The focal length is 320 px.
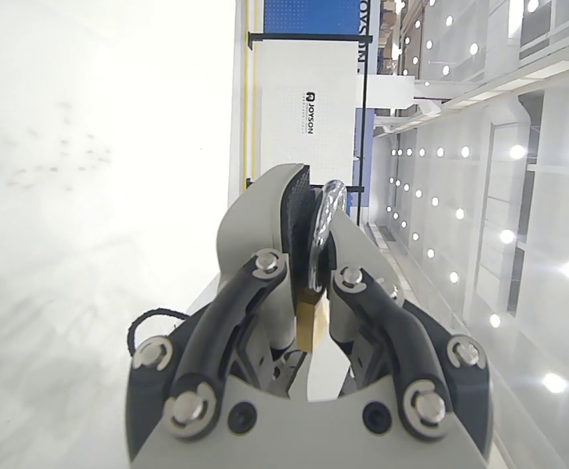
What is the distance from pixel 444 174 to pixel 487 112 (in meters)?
2.293

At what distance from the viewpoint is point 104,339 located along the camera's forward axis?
38.3 centimetres

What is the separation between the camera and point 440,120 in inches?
373.81

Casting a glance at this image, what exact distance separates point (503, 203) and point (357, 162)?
6.932 meters

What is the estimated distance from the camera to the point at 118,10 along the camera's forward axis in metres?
0.302

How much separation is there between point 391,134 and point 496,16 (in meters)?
4.710

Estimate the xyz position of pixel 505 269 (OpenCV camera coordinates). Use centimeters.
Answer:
(580.3, 97.3, 787.8)

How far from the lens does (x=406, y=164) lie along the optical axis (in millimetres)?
10577

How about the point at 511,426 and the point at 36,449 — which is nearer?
the point at 36,449

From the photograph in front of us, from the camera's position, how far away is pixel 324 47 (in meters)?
2.742

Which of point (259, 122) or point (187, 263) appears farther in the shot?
point (259, 122)

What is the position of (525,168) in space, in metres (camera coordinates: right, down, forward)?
(5.993, -1.593, 7.125)

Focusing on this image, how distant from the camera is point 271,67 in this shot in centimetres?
288.5

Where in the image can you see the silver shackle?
[327, 218]

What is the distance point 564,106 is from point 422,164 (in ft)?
15.281

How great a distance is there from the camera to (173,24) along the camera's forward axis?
0.405 meters

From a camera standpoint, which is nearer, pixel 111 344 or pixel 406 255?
pixel 111 344

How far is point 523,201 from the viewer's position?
24.017 feet
